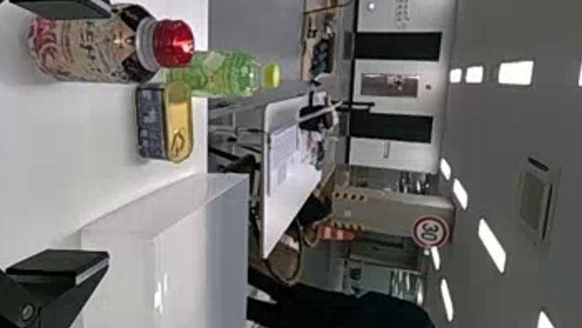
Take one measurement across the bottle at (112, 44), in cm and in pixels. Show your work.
Real size ≈ 13.2 cm
Edges: (29, 44), (193, 44)
Size in pixels = 193 − 29 = 164 px
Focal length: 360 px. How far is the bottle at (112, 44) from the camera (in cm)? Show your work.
Depth = focal length × real size / size in pixels = 360 × 13.2 / 164 = 29.0 cm
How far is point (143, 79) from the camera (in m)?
0.295
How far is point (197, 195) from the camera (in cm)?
46.7
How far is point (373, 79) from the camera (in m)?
7.467
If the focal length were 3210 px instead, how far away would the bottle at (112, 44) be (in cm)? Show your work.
Depth = focal length × real size / size in pixels = 3210 × 13.2 / 164 = 258.4 cm
